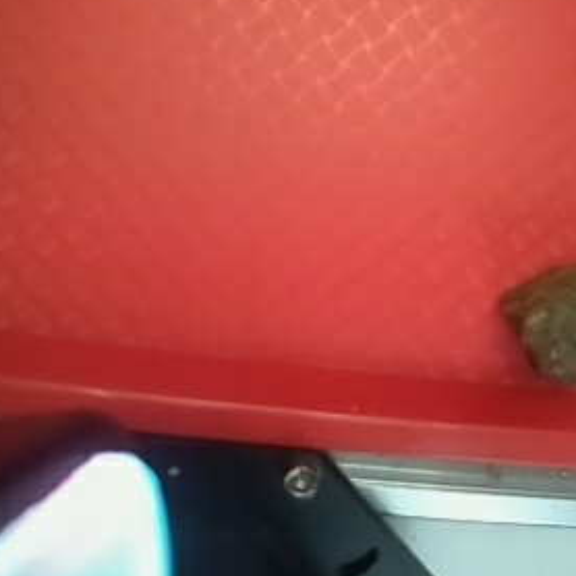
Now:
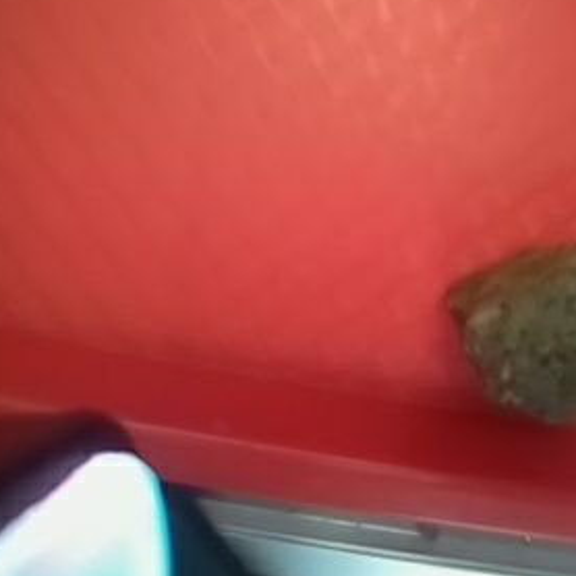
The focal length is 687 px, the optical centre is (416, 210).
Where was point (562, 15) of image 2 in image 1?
[571, 94]
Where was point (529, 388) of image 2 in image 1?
[567, 364]
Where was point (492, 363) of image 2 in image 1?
[544, 349]
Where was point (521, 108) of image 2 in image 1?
[545, 164]
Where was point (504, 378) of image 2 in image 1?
[553, 358]
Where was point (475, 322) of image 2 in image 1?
[530, 322]
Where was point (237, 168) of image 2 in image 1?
[344, 221]
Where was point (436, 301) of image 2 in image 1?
[491, 308]
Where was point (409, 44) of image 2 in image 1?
[462, 123]
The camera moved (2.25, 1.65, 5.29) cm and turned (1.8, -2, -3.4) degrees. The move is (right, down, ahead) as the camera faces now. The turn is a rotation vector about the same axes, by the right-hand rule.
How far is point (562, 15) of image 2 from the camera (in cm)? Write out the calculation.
Match in image 1: (571, 94)
Lens distortion: small
Without the rotation = (571, 94) rotated by (-1.8, 2, 3.4) degrees = (602, 125)
Parallax in y = 125 - 15 = 110 px
Pixels from centre = 125 - 210 = -85 px
Depth = (focal length * move down - pixels from centre * move ahead) / parallax = (687 * 1.65 - (-85) * 5.29) / 110 = (1133.55 - (-449.65)) / 110 = 1583.2 / 110 = 14.4 cm
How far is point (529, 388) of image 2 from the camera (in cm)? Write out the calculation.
Match in image 1: (567, 364)
Lens distortion: small
Without the rotation = (567, 364) rotated by (-1.8, 2, 3.4) degrees = (583, 398)
Parallax in x = 583 - 529 = 54 px
Pixels from centre = 583 - 416 = 167 px
Depth = (focal length * move right - pixels from centre * move ahead) / parallax = (687 * 2.25 - 167 * 5.29) / 54 = (1545.75 - 883.43) / 54 = 662.32 / 54 = 12.3 cm
